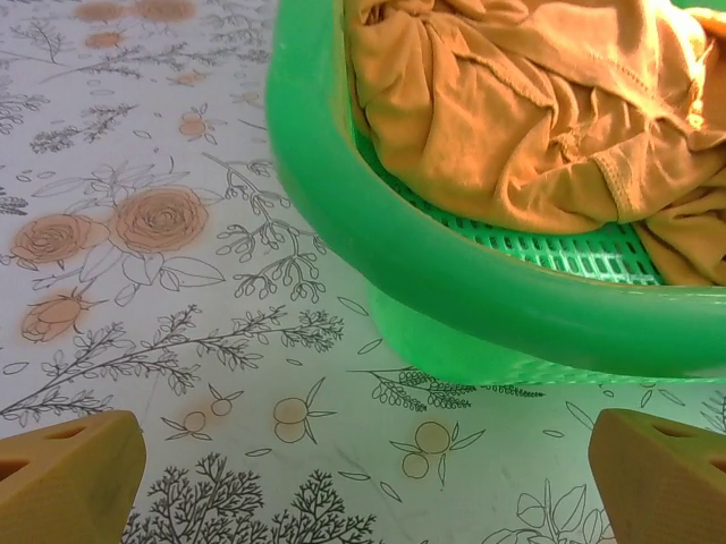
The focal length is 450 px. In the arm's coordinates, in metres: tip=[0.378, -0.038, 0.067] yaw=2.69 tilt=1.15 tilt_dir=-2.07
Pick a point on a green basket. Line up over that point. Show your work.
Green basket: at (454, 285)
Going straight down, the gripper lands at: (349, 495)
Error right in the image ≈ 0.011 m
Error up in the image ≈ 0.013 m
Image right, in the arm's axes = (cos(yaw), sin(yaw)) = (cos(2.69), sin(2.69)) = (-0.900, 0.436)
Image up, in the arm's axes = (-sin(yaw), cos(yaw)) = (-0.436, -0.900)
Move = error right × image right + error up × image up = 0.011 × (-0.900, 0.436) + 0.013 × (-0.436, -0.900) = (-0.016, -0.007) m
Goal = tip + move = (0.378, -0.038) + (-0.016, -0.007) = (0.362, -0.045) m
Distance to move = √((-0.016)² + (-0.007)²) = 0.017 m
Lined up before moving (within 0.02 m)? 0.017 < 0.02, so yes
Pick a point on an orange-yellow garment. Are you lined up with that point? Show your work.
Orange-yellow garment: at (499, 102)
Going straight down, the gripper lands at: (349, 495)
Error right in the image ≈ 0.065 m
Error up in the image ≈ 0.158 m
Image right, in the arm's axes = (cos(yaw), sin(yaw)) = (cos(2.69), sin(2.69)) = (-0.900, 0.436)
Image up, in the arm's axes = (-sin(yaw), cos(yaw)) = (-0.436, -0.900)
Move = error right × image right + error up × image up = 0.065 × (-0.900, 0.436) + 0.158 × (-0.436, -0.900) = (-0.127, -0.114) m
Goal = tip + move = (0.378, -0.038) + (-0.127, -0.114) = (0.251, -0.152) m
Distance to move = √((-0.127)² + (-0.114)²) = 0.171 m
Lined up (within 0.02 m)? 0.171 ≥ 0.02, so no
